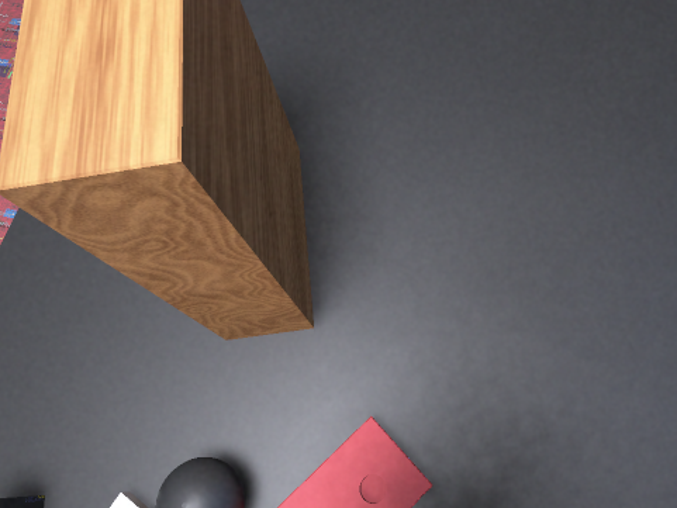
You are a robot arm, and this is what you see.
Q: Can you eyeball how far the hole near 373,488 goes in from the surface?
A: 5mm
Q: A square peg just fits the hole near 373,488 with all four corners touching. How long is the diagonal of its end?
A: 13mm
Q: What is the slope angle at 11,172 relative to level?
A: 0°
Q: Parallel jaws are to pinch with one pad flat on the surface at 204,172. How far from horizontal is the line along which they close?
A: 0°
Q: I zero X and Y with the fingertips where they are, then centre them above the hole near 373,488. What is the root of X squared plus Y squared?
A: 10mm
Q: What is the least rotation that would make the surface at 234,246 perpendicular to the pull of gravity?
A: 90°
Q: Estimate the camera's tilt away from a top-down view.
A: 22°
